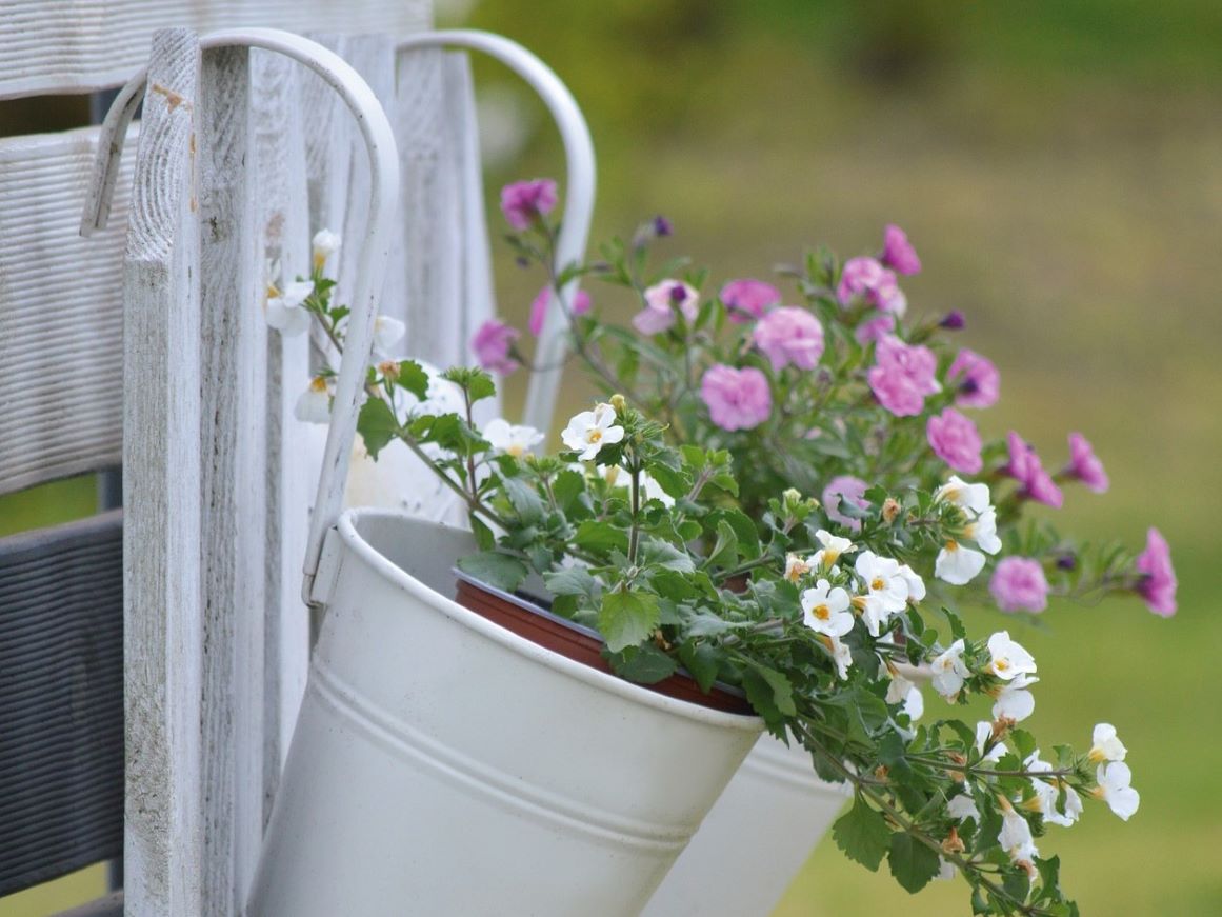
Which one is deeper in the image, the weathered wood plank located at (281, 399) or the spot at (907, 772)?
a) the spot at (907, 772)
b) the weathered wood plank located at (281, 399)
b

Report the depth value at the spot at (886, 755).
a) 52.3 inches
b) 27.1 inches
b

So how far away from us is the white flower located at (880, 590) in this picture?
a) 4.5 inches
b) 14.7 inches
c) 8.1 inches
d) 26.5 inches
d

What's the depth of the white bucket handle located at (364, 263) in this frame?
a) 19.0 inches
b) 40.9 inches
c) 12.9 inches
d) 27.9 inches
d

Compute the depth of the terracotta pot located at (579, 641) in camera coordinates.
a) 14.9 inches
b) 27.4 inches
b

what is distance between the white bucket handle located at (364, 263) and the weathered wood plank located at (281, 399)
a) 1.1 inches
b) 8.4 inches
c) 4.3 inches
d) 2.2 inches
c

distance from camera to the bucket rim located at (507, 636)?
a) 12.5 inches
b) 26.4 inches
b

